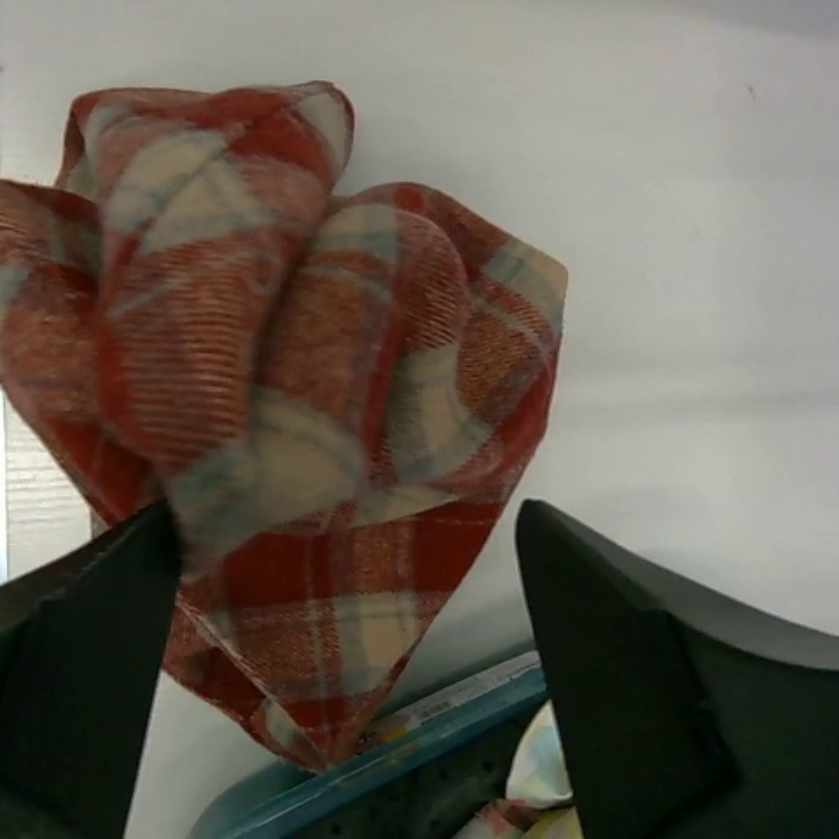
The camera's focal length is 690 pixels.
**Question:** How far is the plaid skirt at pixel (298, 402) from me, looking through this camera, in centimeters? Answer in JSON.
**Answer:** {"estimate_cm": 15.3}

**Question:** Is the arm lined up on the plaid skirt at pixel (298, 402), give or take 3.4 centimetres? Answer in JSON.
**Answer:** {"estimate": true}

